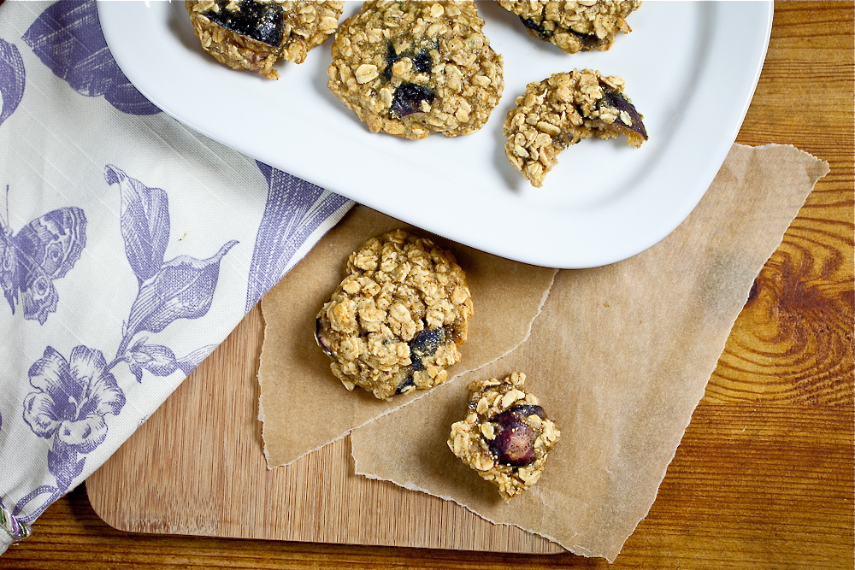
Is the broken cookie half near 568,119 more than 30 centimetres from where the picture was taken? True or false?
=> true
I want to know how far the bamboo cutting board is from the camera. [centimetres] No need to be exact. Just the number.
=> 43
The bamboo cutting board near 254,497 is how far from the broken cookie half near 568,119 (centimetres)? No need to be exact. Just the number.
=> 22
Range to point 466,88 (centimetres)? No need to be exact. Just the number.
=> 38
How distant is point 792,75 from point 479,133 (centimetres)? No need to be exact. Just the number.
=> 15
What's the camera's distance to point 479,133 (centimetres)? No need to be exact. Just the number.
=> 40
